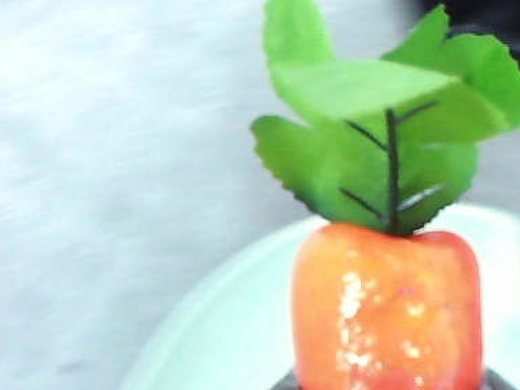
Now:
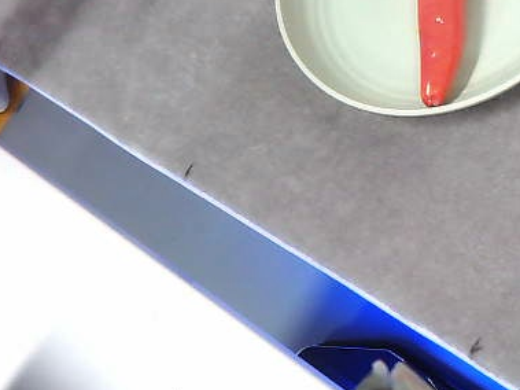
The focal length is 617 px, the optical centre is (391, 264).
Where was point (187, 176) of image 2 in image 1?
out of view
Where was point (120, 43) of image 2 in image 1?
out of view
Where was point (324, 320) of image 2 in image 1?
out of view
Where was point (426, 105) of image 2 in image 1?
out of view
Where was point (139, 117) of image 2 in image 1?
out of view
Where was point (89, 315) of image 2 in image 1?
out of view
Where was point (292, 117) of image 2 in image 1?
out of view
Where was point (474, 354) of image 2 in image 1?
out of view
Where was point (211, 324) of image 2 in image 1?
out of view
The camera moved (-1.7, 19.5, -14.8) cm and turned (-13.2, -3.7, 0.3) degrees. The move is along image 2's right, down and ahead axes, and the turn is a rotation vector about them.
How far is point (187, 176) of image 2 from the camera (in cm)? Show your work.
In image 1: out of view, so can't triangulate
Depth by eye ≈ 39.9 cm
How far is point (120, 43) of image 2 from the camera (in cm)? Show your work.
In image 1: out of view, so can't triangulate
Depth by eye ≈ 44.5 cm
